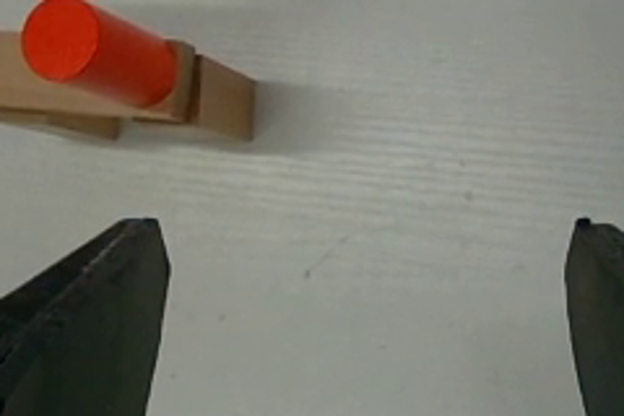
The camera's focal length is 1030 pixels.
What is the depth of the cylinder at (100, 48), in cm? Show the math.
True size: about 2.2 cm
Edges: (87, 89), (112, 15)
Size in the image = sqrt((112 - 87)^2 + (89 - 15)^2) = 78 px
Depth = focal length * true size / size in the image = 1030 * 2.2 / 78 = 29.1 cm
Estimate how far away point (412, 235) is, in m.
0.36
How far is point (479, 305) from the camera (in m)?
0.35
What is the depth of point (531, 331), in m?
0.34
